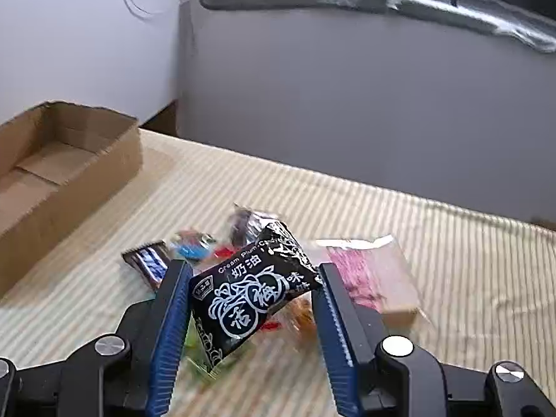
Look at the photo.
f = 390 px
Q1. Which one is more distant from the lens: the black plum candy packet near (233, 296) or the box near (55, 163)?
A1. Probably the box.

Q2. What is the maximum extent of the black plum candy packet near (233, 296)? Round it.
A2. I make the black plum candy packet near (233, 296) about 4 cm.

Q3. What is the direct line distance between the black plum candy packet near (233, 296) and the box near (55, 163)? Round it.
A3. About 41 cm, straight-line.

